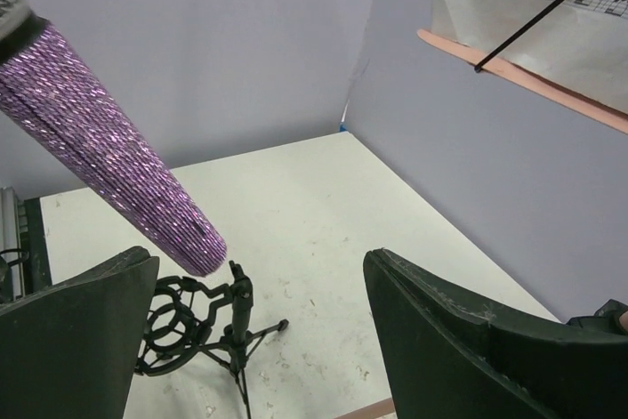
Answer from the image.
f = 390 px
How far is it from the fingertips to the microphone @ (28, 73), in millimetres?
Answer: 116 millimeters.
How far is it from the fingertips to the sheet-music page @ (581, 48), in millimetres?
Answer: 189 millimeters.
How far is it from the fingertips to the black shock-mount tripod @ (175, 353), in millimetres?
Answer: 261 millimeters.
